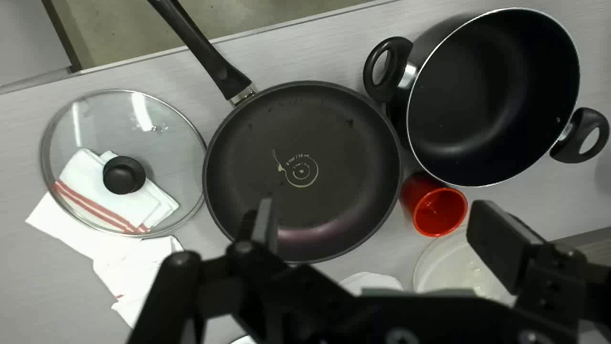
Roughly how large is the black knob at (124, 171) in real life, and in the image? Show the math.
Actual size ≈ 5.5 cm
Edge pixels: (124, 156), (124, 194)
Size in pixels = 194 − 156 = 38 px
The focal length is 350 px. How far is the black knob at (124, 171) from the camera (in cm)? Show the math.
Depth = focal length × actual size / size in pixels = 350 × 5.5 / 38 = 50.7 cm
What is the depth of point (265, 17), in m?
1.28
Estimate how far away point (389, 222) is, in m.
0.65
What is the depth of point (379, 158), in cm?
57.8
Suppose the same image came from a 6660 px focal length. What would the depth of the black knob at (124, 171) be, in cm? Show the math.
Depth = focal length × actual size / size in pixels = 6660 × 5.5 / 38 = 963.9 cm
